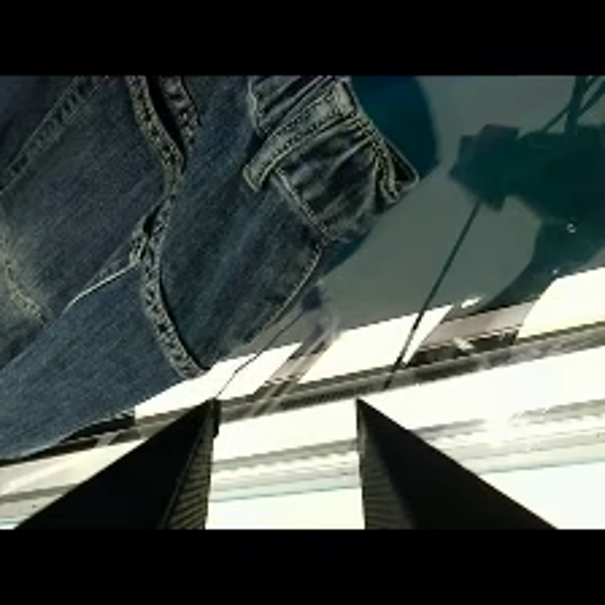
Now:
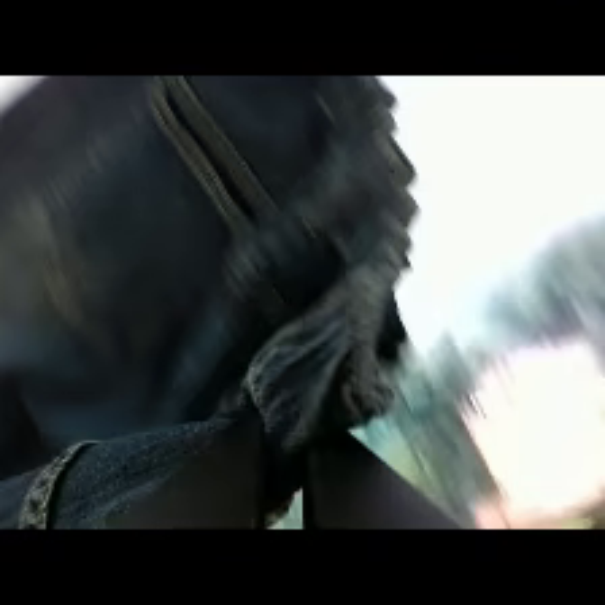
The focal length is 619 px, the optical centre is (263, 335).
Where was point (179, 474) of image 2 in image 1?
on the gripper
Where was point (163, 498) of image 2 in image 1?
on the gripper
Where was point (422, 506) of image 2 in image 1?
on the gripper
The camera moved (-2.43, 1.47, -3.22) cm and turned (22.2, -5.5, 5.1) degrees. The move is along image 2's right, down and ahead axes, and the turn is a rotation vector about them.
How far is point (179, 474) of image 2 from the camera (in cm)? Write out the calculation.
In image 1: it moves with the camera, so can't triangulate
Estimated depth ≈ 11.1 cm
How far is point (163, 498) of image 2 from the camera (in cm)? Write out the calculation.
In image 1: it moves with the camera, so can't triangulate
Estimated depth ≈ 10.2 cm
